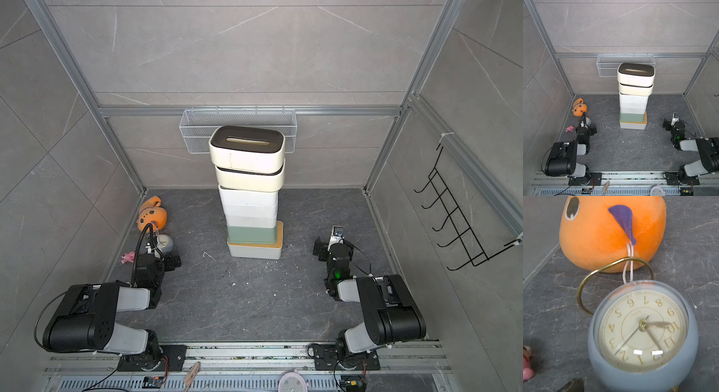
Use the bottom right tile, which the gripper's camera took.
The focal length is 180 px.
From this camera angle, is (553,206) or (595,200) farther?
(553,206)

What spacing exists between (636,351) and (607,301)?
46 mm

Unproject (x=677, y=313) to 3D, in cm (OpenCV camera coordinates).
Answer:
(4.4, 1.5, 13.3)

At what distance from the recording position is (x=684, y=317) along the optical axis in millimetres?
129

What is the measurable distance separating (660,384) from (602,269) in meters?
0.100

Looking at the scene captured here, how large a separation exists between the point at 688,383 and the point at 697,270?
0.429ft

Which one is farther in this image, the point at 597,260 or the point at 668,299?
the point at 597,260

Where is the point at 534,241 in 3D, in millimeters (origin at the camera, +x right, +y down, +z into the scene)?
(-141, -85, 361)

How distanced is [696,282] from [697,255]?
48 mm

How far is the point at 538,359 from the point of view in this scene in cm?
19.5

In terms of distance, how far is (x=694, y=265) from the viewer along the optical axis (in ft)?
0.727

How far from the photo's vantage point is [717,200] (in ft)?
1.009

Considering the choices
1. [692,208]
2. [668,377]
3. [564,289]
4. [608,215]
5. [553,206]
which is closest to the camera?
[668,377]

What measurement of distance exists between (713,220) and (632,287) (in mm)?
221

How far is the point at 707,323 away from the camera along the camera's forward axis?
0.553 ft

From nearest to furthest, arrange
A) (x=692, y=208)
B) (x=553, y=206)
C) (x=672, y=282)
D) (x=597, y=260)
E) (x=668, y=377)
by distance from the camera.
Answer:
(x=668, y=377) → (x=597, y=260) → (x=672, y=282) → (x=692, y=208) → (x=553, y=206)

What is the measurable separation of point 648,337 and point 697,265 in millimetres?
139

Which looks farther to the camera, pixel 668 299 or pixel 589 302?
pixel 589 302

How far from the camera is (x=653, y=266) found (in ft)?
0.783

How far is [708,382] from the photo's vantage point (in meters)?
0.137

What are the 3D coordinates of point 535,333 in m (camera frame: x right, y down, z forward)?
(-0.082, 0.038, 0.215)

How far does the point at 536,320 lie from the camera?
22.5cm

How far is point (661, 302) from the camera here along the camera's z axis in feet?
0.461
